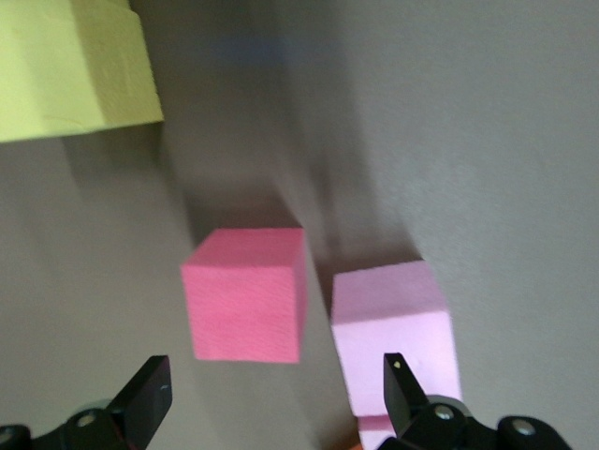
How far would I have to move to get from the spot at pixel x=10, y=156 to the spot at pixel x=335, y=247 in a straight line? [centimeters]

22.8 cm.

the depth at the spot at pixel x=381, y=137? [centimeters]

21.3 cm.

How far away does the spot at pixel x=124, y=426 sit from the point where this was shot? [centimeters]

10.8 cm.

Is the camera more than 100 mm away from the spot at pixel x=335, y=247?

Yes.

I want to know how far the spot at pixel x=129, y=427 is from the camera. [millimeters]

111 mm.

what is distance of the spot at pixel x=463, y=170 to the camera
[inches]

8.4 in.

